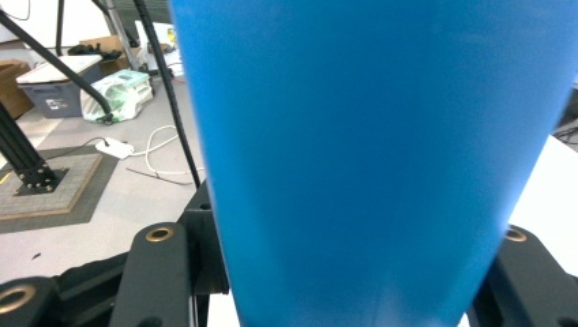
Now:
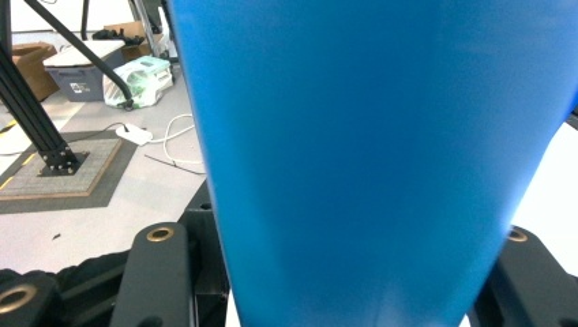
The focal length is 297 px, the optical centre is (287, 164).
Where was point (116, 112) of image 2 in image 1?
[95, 127]
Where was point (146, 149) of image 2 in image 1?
[127, 162]
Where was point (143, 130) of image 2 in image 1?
[124, 143]
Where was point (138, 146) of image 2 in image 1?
[119, 160]
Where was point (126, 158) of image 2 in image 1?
[107, 173]
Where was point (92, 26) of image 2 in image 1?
[66, 42]
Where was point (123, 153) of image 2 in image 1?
[104, 167]
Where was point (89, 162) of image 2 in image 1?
[68, 179]
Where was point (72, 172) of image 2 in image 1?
[51, 189]
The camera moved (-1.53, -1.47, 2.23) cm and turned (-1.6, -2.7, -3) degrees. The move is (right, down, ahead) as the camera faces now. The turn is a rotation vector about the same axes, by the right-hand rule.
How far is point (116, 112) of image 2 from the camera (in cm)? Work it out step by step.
Same point in image 1: (95, 127)
Lens distortion: small
With the camera's turn undone = (95, 127) rotated by (1.6, 2.7, 3) degrees = (116, 110)
Parallax in y = 110 - 112 = -2 px, too small to triangulate
Depth by eye ≈ 208.0 cm
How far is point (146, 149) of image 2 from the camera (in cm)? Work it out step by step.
Same point in image 1: (127, 162)
Lens distortion: small
With the camera's turn undone = (127, 162) rotated by (1.6, 2.7, 3) degrees = (145, 146)
Parallax in y = 146 - 149 = -3 px, too small to triangulate
Depth by eye ≈ 170.5 cm
